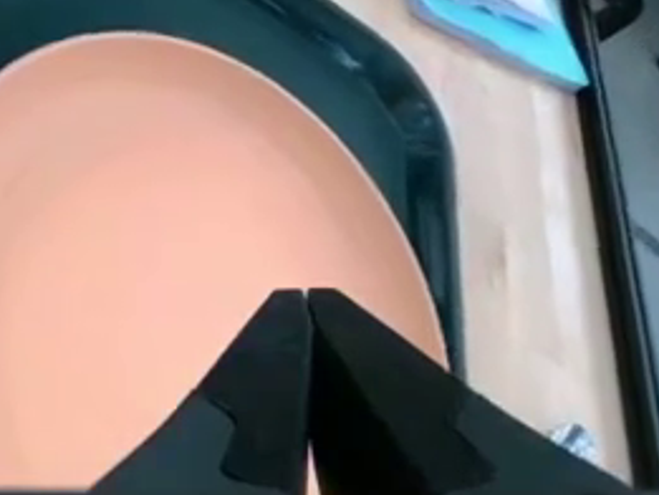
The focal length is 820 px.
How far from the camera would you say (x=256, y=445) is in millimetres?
65

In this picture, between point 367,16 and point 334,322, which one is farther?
point 367,16

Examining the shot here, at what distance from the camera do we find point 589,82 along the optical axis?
0.708 metres

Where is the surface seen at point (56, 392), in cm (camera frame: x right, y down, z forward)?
(-9.4, 5.0, 27.6)

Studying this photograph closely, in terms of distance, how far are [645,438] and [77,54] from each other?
426 mm

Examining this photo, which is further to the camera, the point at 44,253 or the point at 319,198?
the point at 319,198

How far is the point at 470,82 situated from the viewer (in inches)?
23.09

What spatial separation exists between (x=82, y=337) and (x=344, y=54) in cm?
26.2

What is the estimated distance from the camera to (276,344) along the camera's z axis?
8.6 cm

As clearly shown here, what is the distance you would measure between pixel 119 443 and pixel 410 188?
251 mm

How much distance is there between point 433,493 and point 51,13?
1.083 ft

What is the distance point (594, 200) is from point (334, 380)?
598mm

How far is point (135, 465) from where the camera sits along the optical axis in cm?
6.2

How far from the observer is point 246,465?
0.062m

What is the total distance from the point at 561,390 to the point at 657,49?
348.6 centimetres

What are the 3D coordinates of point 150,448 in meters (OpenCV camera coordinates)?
(-0.014, 0.016, 0.064)

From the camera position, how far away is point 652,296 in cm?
268.1

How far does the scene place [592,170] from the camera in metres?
0.662

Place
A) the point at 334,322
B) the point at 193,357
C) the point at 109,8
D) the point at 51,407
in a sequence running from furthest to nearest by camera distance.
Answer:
the point at 109,8, the point at 193,357, the point at 51,407, the point at 334,322

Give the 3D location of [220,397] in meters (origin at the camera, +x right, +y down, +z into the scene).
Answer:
(-0.010, 0.013, 0.073)

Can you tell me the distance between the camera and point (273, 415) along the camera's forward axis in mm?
70

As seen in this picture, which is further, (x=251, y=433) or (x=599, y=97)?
(x=599, y=97)

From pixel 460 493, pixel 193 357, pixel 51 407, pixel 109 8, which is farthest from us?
pixel 109 8
